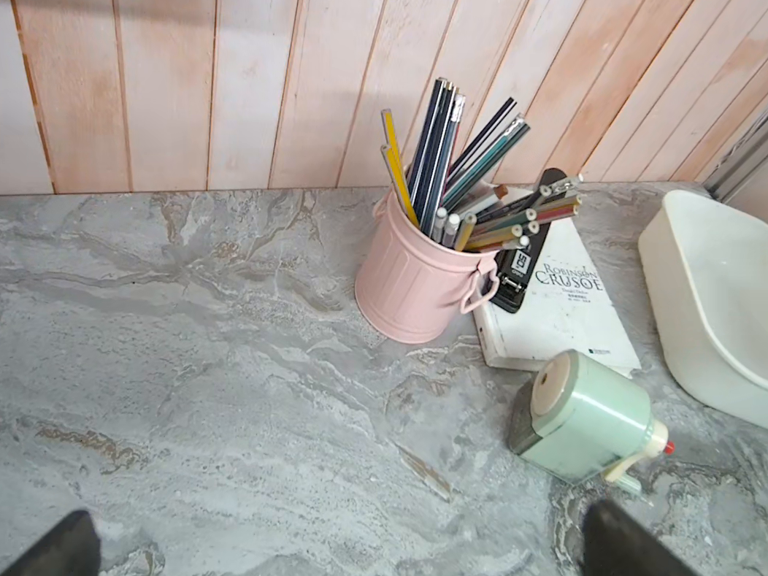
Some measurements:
fingertip distance (the green pencil sharpener):
28.1 centimetres
